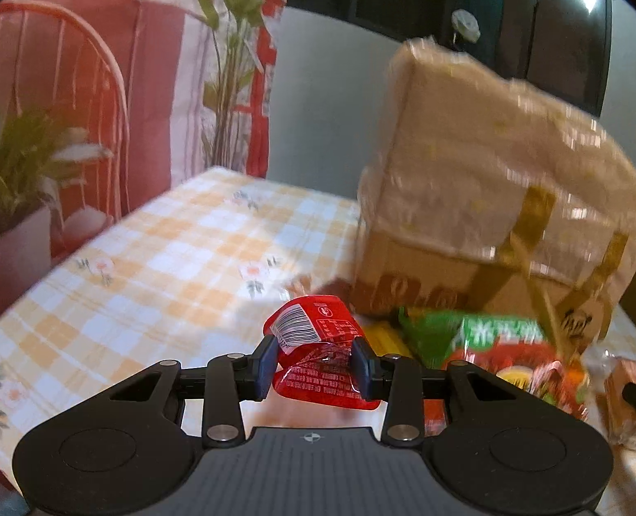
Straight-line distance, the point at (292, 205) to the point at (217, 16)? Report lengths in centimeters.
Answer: It comes to 40.0 centimeters.
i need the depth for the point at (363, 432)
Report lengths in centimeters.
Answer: Depth: 6.0 centimeters.
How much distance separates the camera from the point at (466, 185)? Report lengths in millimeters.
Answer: The camera is 192 millimeters from the point at (466, 185).
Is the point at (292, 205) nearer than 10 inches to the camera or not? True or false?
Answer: False
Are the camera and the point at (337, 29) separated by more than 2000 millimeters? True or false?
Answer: False
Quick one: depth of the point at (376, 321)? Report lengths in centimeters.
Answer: 26.6 centimeters or so.
